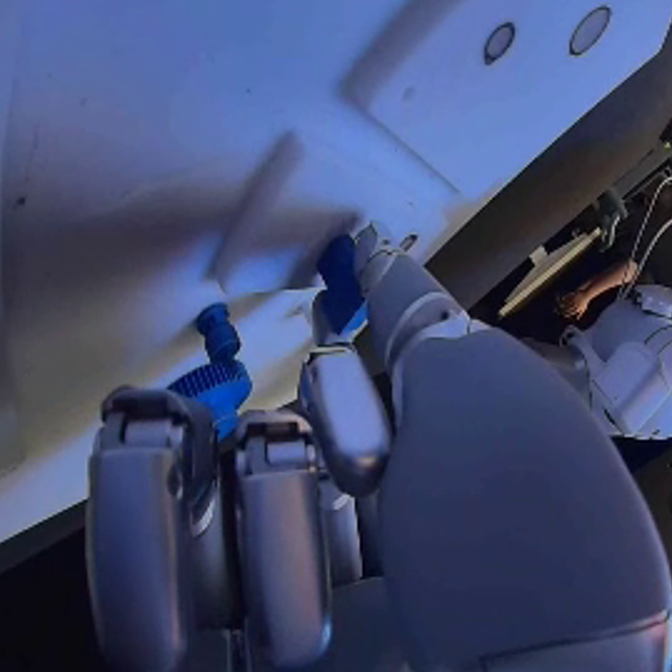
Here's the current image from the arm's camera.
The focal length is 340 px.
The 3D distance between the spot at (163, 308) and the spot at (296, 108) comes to 6.9cm.
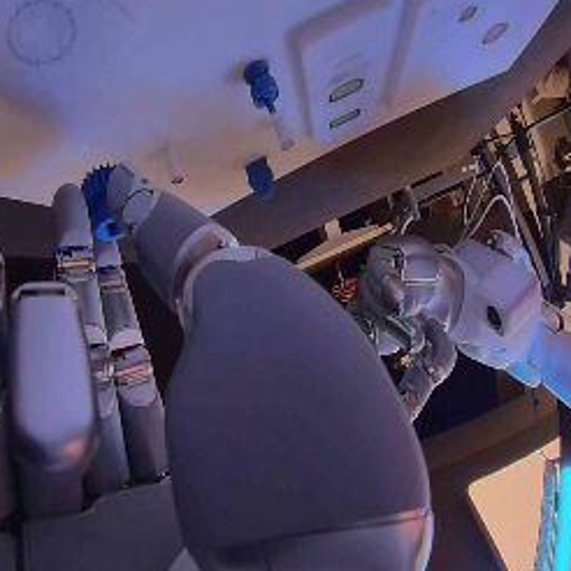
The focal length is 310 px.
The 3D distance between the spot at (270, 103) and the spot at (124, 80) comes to 6.9cm.
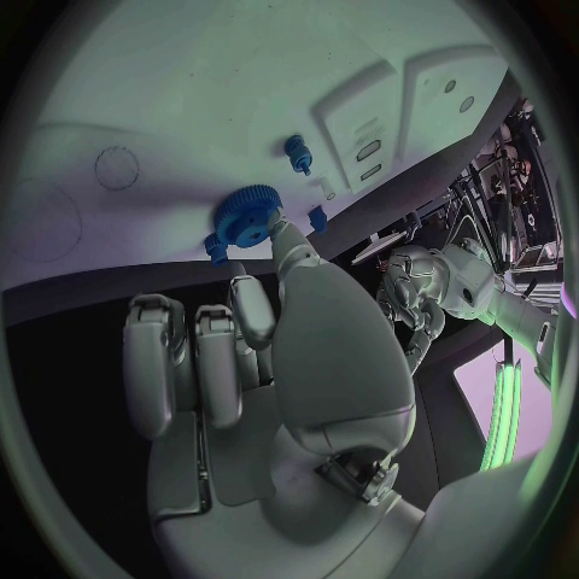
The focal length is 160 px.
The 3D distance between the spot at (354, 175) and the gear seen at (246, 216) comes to 10.7cm.
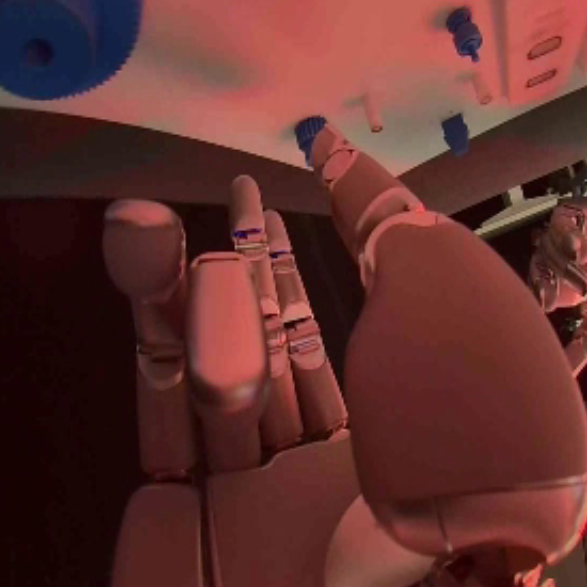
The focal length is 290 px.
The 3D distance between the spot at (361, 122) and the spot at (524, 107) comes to 16.1cm.
